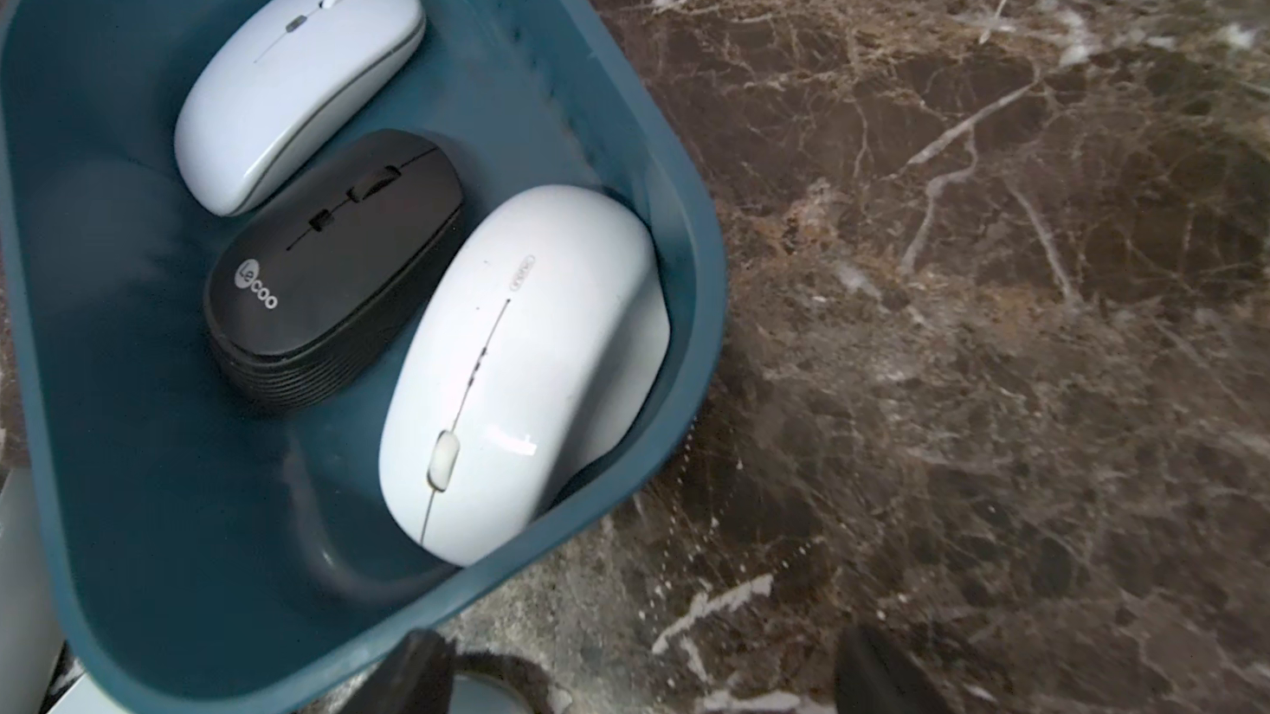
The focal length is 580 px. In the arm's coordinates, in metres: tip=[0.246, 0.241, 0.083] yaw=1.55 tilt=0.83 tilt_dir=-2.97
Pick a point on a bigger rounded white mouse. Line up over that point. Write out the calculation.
Bigger rounded white mouse: at (518, 368)
Going straight down, the gripper lands at: (689, 620)
Error right in the picture ≈ -0.039 m
Error up in the picture ≈ 0.059 m
Picture right, in the arm's axes = (cos(yaw), sin(yaw)) = (cos(1.55), sin(1.55)) = (0.021, 1.000)
Picture up, in the arm's axes = (-sin(yaw), cos(yaw)) = (-1.000, 0.021)
Move = error right × picture right + error up × picture up = -0.039 × (0.021, 1.000) + 0.059 × (-1.000, 0.021) = (-0.060, -0.038) m
Target = tip + move = (0.246, 0.241) + (-0.060, -0.038) = (0.186, 0.203) m
Distance to move = √((-0.060)² + (-0.038)²) = 0.071 m
Lined up before moving (within 0.02 m)? 0.071 ≥ 0.02, so no
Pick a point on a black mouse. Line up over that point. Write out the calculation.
Black mouse: at (339, 269)
Going straight down, the gripper lands at: (689, 620)
Error right in the picture ≈ -0.101 m
Error up in the picture ≈ 0.093 m
Picture right, in the arm's axes = (cos(yaw), sin(yaw)) = (cos(1.55), sin(1.55)) = (0.021, 1.000)
Picture up, in the arm's axes = (-sin(yaw), cos(yaw)) = (-1.000, 0.021)
Move = error right × picture right + error up × picture up = -0.101 × (0.021, 1.000) + 0.093 × (-1.000, 0.021) = (-0.095, -0.099) m
Target = tip + move = (0.246, 0.241) + (-0.095, -0.099) = (0.151, 0.142) m
Distance to move = √((-0.095)² + (-0.099)²) = 0.137 m
Lined up before moving (within 0.02 m)? 0.137 ≥ 0.02, so no
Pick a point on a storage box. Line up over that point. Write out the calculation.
Storage box: at (96, 350)
Going straight down, the gripper lands at: (689, 620)
Error right in the picture ≈ -0.156 m
Error up in the picture ≈ 0.065 m
Picture right, in the arm's axes = (cos(yaw), sin(yaw)) = (cos(1.55), sin(1.55)) = (0.021, 1.000)
Picture up, in the arm's axes = (-sin(yaw), cos(yaw)) = (-1.000, 0.021)
Move = error right × picture right + error up × picture up = -0.156 × (0.021, 1.000) + 0.065 × (-1.000, 0.021) = (-0.068, -0.155) m
Target = tip + move = (0.246, 0.241) + (-0.068, -0.155) = (0.178, 0.086) m
Distance to move = √((-0.068)² + (-0.155)²) = 0.169 m
Lined up before moving (within 0.02 m)? 0.169 ≥ 0.02, so no
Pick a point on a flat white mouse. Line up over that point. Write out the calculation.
Flat white mouse: at (299, 79)
Going straight down, the gripper lands at: (689, 620)
Error right in the picture ≈ -0.131 m
Error up in the picture ≈ 0.165 m
Picture right, in the arm's axes = (cos(yaw), sin(yaw)) = (cos(1.55), sin(1.55)) = (0.021, 1.000)
Picture up, in the arm's axes = (-sin(yaw), cos(yaw)) = (-1.000, 0.021)
Move = error right × picture right + error up × picture up = -0.131 × (0.021, 1.000) + 0.165 × (-1.000, 0.021) = (-0.168, -0.128) m
Target = tip + move = (0.246, 0.241) + (-0.168, -0.128) = (0.078, 0.113) m
Distance to move = √((-0.168)² + (-0.128)²) = 0.211 m
Lined up before moving (within 0.02 m)? 0.211 ≥ 0.02, so no
